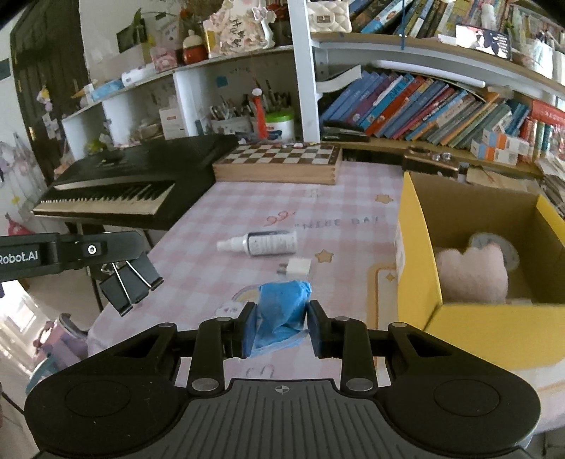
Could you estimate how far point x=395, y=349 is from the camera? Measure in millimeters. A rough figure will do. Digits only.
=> 73
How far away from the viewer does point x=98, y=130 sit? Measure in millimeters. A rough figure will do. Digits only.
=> 1049
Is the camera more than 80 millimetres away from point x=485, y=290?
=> yes
